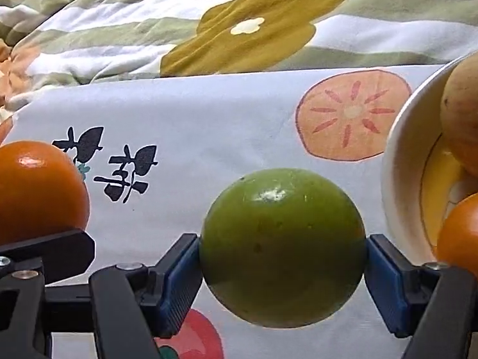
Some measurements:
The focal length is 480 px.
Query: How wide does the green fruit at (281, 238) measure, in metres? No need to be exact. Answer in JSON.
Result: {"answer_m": 0.05}
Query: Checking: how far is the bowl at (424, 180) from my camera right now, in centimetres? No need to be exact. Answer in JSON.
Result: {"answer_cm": 26}
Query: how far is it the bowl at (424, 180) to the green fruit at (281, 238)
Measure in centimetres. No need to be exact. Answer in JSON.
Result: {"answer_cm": 17}
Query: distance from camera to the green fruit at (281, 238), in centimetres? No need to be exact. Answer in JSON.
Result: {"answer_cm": 12}
